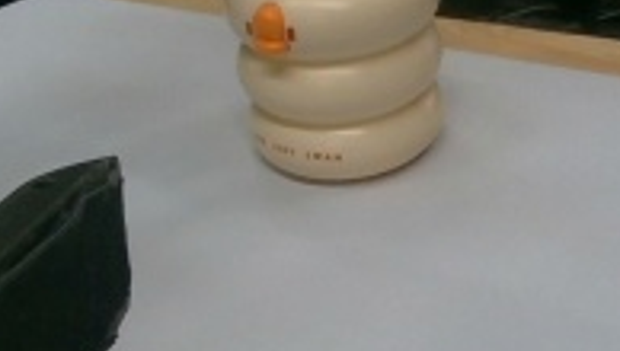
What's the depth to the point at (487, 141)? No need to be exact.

I'd say 0.36 meters.

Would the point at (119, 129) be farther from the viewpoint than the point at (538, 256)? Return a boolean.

true

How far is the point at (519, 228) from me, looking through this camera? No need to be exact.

Close to 0.30 meters.

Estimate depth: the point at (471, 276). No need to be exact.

Maybe 0.28 meters.

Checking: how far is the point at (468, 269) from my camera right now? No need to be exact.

It's 0.28 meters away.

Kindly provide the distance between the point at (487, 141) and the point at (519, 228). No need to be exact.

0.07 meters or so.

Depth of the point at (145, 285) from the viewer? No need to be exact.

It's 0.30 meters away.

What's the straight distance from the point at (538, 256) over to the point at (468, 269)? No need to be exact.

0.03 meters or so.

